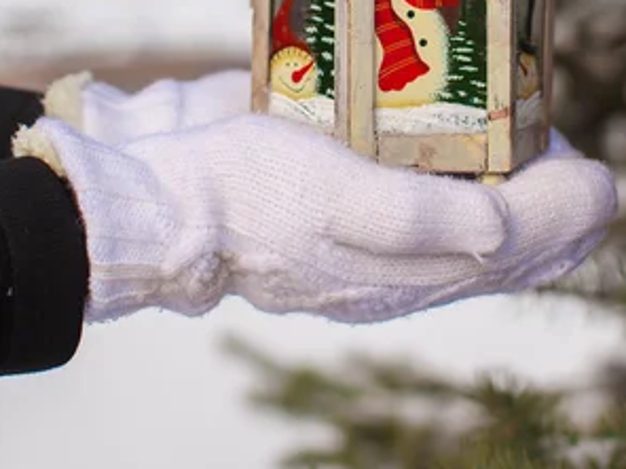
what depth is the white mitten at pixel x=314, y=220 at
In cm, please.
Approximately 83.3 centimeters.
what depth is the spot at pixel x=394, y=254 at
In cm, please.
Approximately 84.9 centimeters.
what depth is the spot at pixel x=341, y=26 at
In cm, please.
Approximately 89.2 centimeters.
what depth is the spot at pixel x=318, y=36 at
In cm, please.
Approximately 91.0 centimeters.
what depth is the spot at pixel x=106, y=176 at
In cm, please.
Approximately 82.6 centimeters.
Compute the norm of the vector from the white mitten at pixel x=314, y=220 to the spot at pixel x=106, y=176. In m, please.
roughly 0.083 meters
